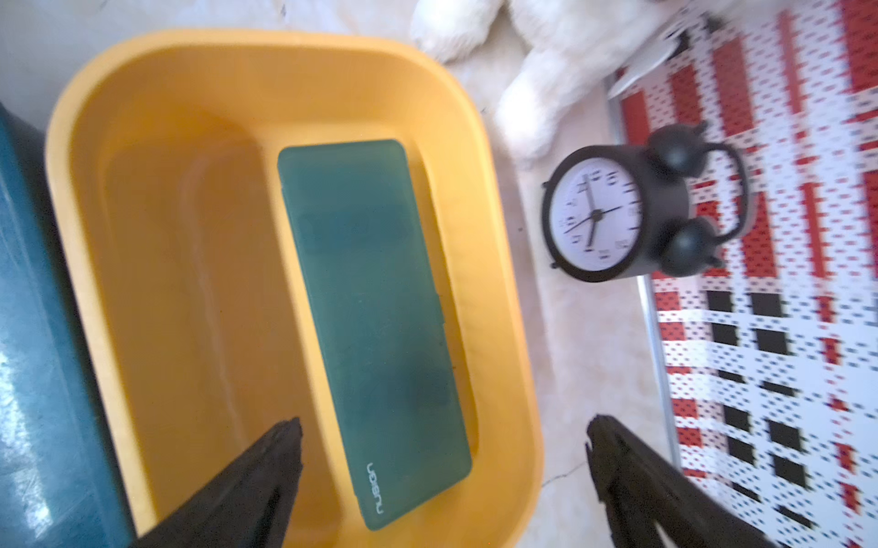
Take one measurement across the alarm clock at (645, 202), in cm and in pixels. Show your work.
True size ≈ 7.4 cm
Edges: (641, 146), (651, 271)
Apparent size = sqrt((651 - 641)^2 + (271 - 146)^2) = 125 px
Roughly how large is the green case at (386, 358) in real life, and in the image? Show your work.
True size ≈ 19.6 cm
Edges: (337, 144), (420, 504)
Apparent size = sqrt((420 - 337)^2 + (504 - 144)^2) = 369 px
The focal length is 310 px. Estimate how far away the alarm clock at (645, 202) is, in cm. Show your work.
Depth = focal length * true size / apparent size = 310 * 7.4 / 125 = 18.4 cm
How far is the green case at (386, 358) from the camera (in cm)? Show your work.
Depth = focal length * true size / apparent size = 310 * 19.6 / 369 = 16.5 cm
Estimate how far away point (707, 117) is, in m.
0.269
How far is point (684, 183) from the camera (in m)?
0.187
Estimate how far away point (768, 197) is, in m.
0.246
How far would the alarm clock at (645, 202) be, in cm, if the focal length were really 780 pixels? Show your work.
Depth = focal length * true size / apparent size = 780 * 7.4 / 125 = 46.2 cm
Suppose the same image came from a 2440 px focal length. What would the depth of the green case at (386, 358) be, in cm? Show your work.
Depth = focal length * true size / apparent size = 2440 * 19.6 / 369 = 129.6 cm
